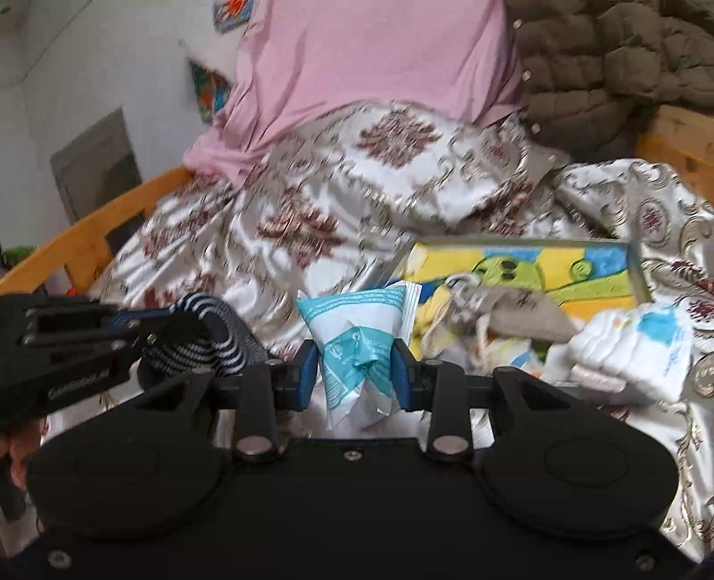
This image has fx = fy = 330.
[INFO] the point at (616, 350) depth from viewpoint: 24 centimetres
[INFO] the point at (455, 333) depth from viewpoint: 37 centimetres
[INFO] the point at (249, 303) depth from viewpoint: 50 centimetres
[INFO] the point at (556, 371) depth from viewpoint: 29 centimetres
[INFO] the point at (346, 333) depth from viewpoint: 14 centimetres
